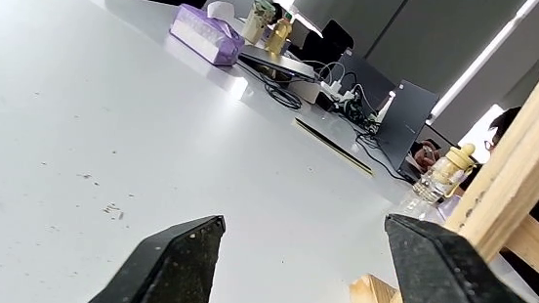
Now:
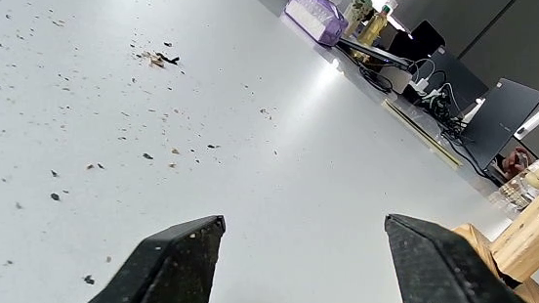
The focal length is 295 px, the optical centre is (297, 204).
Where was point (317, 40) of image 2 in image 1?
[212, 62]
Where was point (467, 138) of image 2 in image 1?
[380, 139]
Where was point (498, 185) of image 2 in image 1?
[411, 182]
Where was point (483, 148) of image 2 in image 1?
[395, 148]
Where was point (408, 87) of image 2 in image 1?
[320, 95]
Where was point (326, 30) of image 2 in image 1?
[220, 51]
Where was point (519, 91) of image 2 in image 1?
[418, 93]
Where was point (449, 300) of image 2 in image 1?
on the gripper
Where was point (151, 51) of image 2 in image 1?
out of view
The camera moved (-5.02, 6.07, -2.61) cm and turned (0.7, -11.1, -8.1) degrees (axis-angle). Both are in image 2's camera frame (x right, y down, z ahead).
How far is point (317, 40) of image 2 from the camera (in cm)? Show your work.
Match in image 1: (212, 62)
Lens distortion: small
Corrected for the turn = (212, 62) rotated by (-0.7, 11.1, 8.1) degrees = (291, 64)
Disparity in x = 291 - 317 = -26 px
Pixels from centre = 291 - 297 = -6 px
Depth = (focal length * move right - pixels from centre * move ahead) / disparity = (295 * (-5.02) - (-6) * (-2.61)) / (-26) = (-1480.9 - 15.66) / (-26) = -1496.56 / (-26) = 57.6 cm
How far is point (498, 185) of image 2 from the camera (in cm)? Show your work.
Match in image 1: (411, 182)
Lens distortion: small
Corrected for the turn = (411, 182) rotated by (-0.7, 11.1, 8.1) degrees = (485, 206)
Disparity in y = 206 - 185 = 21 px
Pixels from centre = 206 - 204 = 2 px
Depth = (focal length * move down - pixels from centre * move ahead) / disparity = (295 * 6.07 - 2 * (-2.61)) / 21 = (1790.65 - (-5.22)) / 21 = 1795.87 / 21 = 85.5 cm
